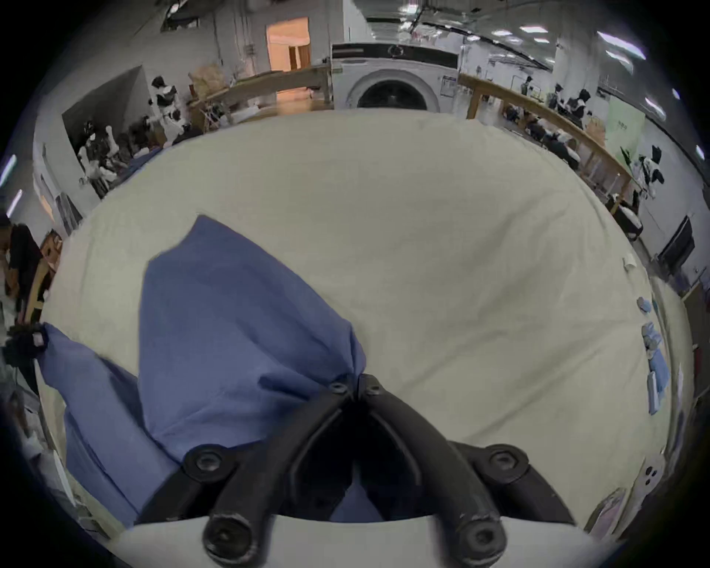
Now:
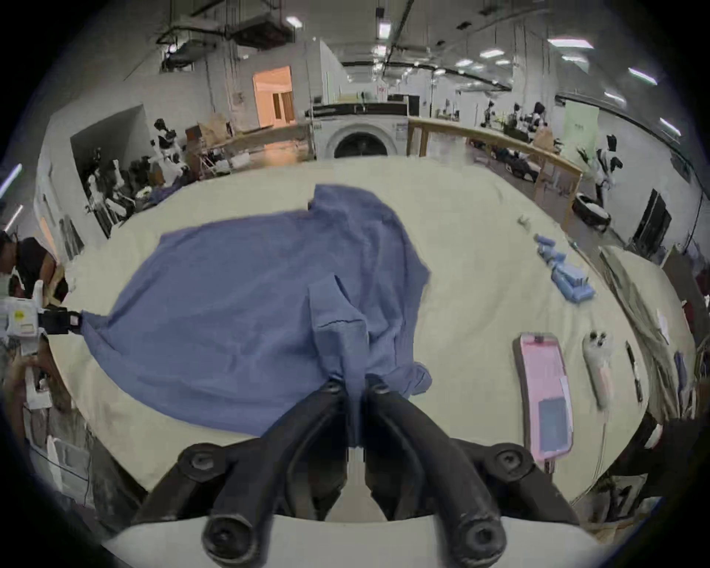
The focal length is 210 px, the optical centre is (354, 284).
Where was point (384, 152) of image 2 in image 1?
[423, 108]
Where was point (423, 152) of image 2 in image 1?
[472, 115]
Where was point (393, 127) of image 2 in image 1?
[438, 79]
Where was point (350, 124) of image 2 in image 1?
[382, 69]
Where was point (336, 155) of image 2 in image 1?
[360, 106]
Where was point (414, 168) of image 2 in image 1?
[485, 138]
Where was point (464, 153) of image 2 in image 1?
[497, 124]
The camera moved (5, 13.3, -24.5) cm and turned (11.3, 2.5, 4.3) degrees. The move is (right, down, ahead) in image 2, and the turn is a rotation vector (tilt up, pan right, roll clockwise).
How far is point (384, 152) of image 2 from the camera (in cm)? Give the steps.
Same point in image 1: (423, 108)
Lens distortion: too large to triangulate
Depth ≈ 117.4 cm
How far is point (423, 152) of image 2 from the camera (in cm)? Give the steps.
Same point in image 1: (472, 115)
Lens distortion: too large to triangulate
Depth ≈ 115.1 cm
